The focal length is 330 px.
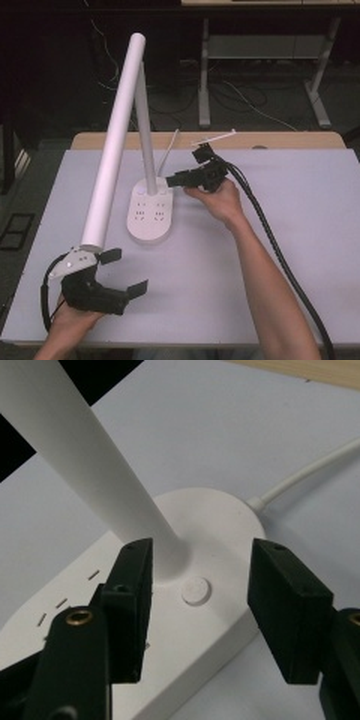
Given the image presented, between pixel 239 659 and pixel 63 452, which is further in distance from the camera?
pixel 239 659

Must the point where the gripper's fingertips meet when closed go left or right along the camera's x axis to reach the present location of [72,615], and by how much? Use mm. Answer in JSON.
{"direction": "left", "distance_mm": 28}

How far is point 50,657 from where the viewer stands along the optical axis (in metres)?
0.056

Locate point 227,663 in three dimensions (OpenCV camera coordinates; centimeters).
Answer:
(2.3, 6.1, 16.2)

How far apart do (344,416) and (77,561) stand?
0.200m

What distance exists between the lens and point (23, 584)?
250 millimetres

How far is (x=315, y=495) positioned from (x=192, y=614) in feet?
0.351

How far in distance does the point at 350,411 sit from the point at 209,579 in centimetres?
16.0

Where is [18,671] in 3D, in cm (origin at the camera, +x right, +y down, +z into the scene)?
(-3.2, 2.6, 6.3)

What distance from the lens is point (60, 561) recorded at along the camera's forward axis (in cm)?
24.8

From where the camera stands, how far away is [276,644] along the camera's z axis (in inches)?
3.29

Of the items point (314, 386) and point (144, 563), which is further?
point (314, 386)

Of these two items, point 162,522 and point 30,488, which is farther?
point 30,488

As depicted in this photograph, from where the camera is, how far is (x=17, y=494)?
1.074 feet

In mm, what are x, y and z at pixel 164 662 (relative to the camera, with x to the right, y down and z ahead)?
(-7, 54, 142)

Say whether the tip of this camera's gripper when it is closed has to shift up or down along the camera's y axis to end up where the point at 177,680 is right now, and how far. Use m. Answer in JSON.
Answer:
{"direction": "down", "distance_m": 0.053}

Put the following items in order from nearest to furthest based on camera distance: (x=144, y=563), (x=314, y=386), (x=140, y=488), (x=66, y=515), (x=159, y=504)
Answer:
(x=144, y=563) → (x=140, y=488) → (x=159, y=504) → (x=314, y=386) → (x=66, y=515)

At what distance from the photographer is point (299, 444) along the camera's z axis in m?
0.223

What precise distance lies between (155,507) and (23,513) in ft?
0.705

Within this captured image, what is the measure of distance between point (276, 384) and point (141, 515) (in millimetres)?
203

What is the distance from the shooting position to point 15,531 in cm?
29.2

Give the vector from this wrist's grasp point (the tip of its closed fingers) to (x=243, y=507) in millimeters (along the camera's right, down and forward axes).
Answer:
(28, -23, 61)

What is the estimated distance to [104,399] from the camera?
37.0cm

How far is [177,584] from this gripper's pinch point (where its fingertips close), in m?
0.052

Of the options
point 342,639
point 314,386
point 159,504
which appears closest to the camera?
point 342,639

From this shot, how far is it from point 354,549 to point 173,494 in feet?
0.338

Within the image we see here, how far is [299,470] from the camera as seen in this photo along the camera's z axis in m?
0.195
